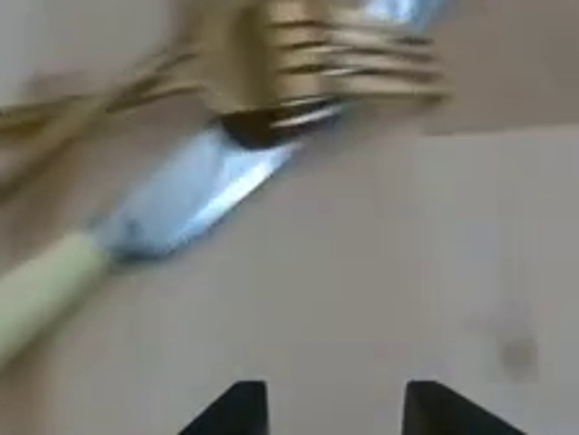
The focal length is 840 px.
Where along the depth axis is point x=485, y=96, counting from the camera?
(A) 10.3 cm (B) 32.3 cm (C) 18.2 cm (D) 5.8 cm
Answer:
C
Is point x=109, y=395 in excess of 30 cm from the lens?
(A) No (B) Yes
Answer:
A
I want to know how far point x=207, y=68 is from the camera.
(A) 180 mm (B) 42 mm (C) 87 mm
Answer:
A
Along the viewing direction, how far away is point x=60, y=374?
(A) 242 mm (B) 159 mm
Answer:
B
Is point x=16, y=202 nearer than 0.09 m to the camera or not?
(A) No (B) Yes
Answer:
A
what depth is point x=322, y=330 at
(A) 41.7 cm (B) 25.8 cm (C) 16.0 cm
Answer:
C
